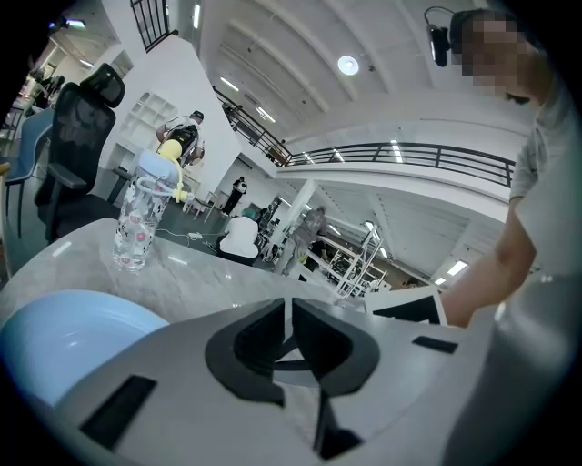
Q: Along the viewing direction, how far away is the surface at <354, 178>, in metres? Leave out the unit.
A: 2.466
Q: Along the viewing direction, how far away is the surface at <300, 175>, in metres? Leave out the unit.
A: 3.956
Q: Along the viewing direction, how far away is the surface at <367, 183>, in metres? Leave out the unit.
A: 2.205
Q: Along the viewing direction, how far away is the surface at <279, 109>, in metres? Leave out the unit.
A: 5.913
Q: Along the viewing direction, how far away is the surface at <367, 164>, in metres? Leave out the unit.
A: 2.247
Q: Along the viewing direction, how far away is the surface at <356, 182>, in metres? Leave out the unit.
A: 2.410
